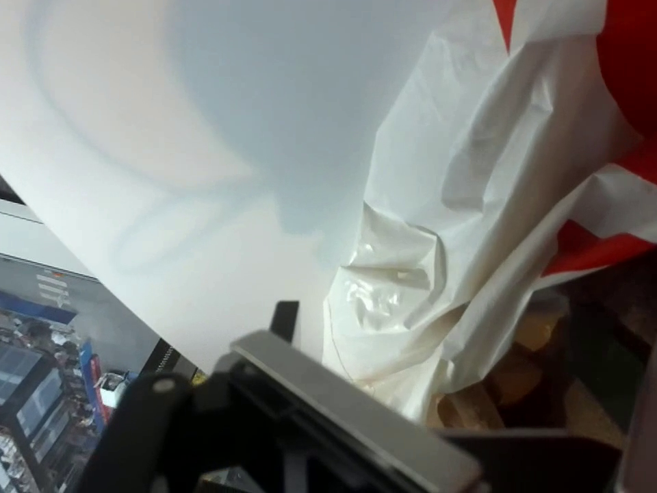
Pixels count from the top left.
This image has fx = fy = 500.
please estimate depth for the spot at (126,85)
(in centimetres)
20.9cm
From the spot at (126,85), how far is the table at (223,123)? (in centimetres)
4.2cm
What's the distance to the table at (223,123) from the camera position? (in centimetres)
21.1cm
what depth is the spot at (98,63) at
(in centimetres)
20.4cm
